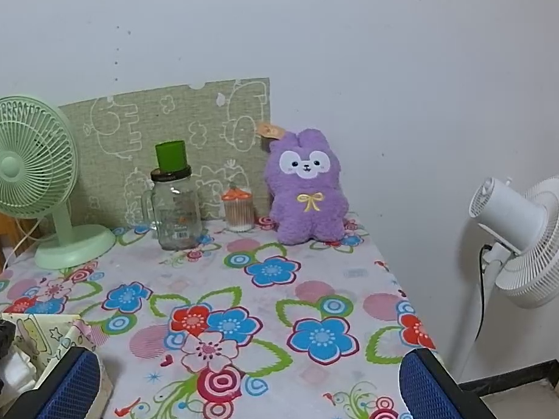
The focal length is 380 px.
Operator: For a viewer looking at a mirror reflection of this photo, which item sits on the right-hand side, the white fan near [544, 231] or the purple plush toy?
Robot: the purple plush toy
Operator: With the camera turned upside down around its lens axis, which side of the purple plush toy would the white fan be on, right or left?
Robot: left
